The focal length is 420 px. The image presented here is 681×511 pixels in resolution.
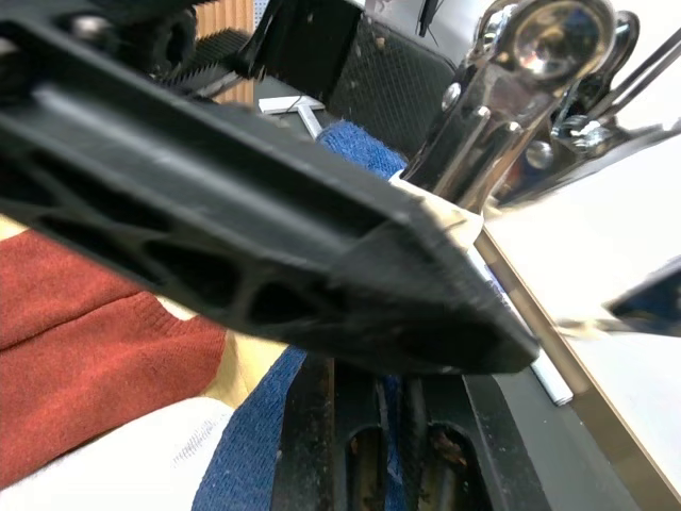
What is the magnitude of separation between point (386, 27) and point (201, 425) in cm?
21.6

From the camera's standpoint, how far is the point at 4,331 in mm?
237

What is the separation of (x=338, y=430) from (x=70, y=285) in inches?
10.54

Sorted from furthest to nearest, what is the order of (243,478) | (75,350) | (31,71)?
(75,350), (243,478), (31,71)

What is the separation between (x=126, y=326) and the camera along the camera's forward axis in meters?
0.251

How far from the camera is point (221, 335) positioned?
0.849 feet

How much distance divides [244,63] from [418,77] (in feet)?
0.144

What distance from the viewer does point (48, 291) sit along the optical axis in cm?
25.9

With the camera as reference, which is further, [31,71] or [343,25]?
[343,25]

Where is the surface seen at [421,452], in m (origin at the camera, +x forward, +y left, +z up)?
(0.062, -0.012, -0.030)

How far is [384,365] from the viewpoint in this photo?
0.205ft

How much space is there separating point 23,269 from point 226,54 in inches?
9.69

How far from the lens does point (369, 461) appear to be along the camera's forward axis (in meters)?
0.060

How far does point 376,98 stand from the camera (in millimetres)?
110

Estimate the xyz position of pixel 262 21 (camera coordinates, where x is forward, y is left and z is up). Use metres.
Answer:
(0.105, 0.020, 0.058)

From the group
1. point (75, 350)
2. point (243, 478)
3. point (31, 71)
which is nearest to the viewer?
point (31, 71)

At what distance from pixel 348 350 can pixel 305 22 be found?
0.085 metres

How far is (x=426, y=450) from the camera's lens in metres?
0.062

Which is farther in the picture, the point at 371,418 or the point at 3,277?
the point at 3,277

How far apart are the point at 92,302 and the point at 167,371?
69mm

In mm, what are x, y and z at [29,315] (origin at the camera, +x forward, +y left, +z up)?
(246, 187, -39)

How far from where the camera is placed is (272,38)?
0.107 meters

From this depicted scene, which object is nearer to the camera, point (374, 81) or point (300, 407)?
point (300, 407)
